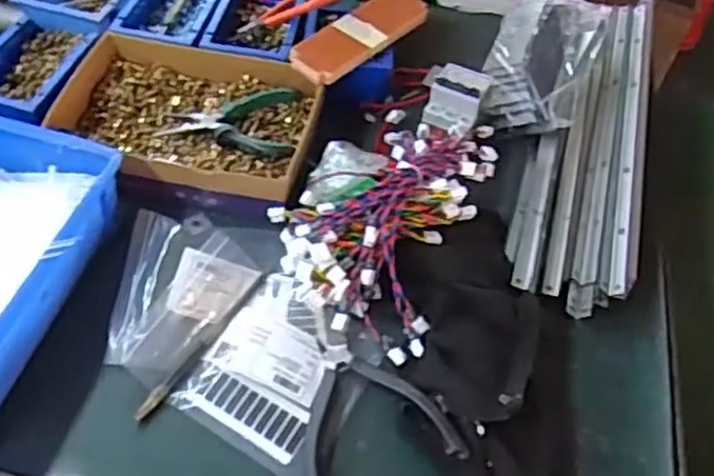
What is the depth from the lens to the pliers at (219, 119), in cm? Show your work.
Edges: (157, 132), (294, 149)
Physical size parallel to the image plane ≈ 14.8 cm
Size in the image = √((294 − 157)² + (149 − 132)²) = 138 px
Focal length ≈ 710 px
Distance = focal length × physical size / size in the image = 710 × 14.8 / 138 = 76.1 cm
